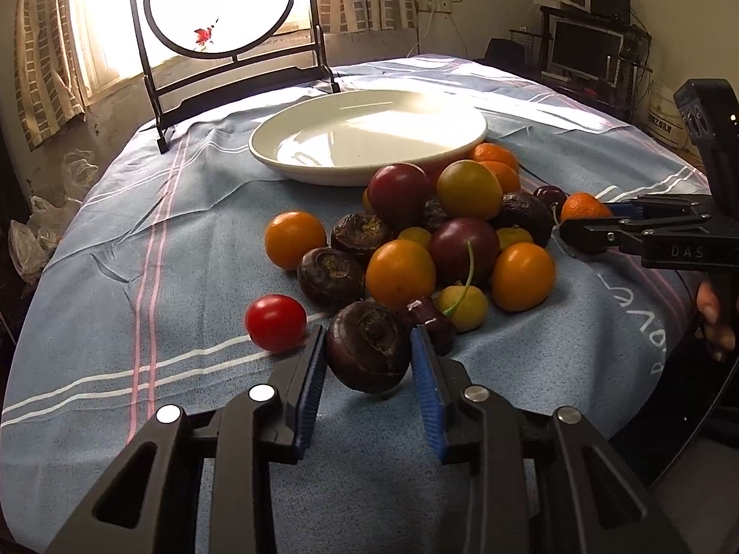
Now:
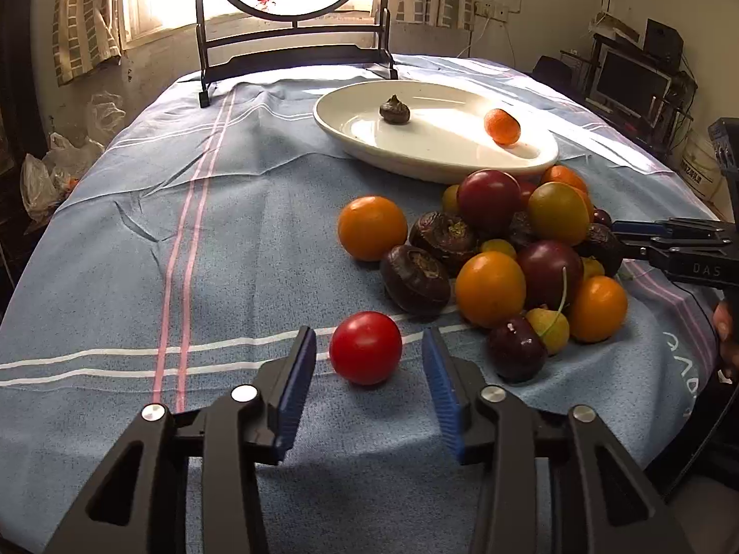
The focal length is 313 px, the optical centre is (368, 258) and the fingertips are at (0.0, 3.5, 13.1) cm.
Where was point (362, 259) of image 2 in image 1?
[288, 269]
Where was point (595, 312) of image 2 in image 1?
[517, 280]
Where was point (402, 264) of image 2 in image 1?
[311, 267]
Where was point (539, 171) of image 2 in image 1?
[462, 152]
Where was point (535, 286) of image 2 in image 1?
[445, 265]
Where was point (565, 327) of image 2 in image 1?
[482, 300]
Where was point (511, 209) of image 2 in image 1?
[421, 197]
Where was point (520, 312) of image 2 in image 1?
[434, 292]
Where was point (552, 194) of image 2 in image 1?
[457, 173]
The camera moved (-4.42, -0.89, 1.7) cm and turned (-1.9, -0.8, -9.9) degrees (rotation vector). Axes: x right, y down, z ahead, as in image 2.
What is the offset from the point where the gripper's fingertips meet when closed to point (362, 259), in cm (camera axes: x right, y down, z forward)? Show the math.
Same point in image 1: (288, 269)
Lens distortion: small
Without the rotation = (288, 269) rotated by (1.9, 0.8, 9.9) degrees = (293, 245)
Parallax in x = 293 - 362 = -69 px
Pixels from centre = 293 - 368 = -75 px
Depth = (focal length * move right - pixels from centre * move ahead) / parallax = (313 * (-4.42) - (-75) * 1.7) / (-69) = (-1383.46 - (-127.5)) / (-69) = -1255.96 / (-69) = 18.2 cm
Right of the camera = (x - centre x) * depth / focal length = (362 - 368) * 18.2 / 313 = -0.3 cm
Down from the camera = (y - centre y) * depth / focal length = (259 - 258) * 18.2 / 313 = 0.1 cm
From the fingertips = (right, down, depth) - fingertips = (-0.3, 0.1, 18.2) - (0.0, 3.5, 13.1) = (-0.3, -3.4, 5.1) cm
Between the fingers? no
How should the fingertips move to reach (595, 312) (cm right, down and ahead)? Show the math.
Same point in image 1: (517, 280)
Lens distortion: too large to triangulate
Depth by eye: about 13.0 cm
Right of the camera: about 11.8 cm
Down from the camera: about 2.9 cm
From the fingertips = (right, down, depth) - fingertips = (11.8, 2.9, 13.0) - (0.0, 3.5, 13.1) = (11.8, -0.6, -0.1) cm
Between the fingers? no
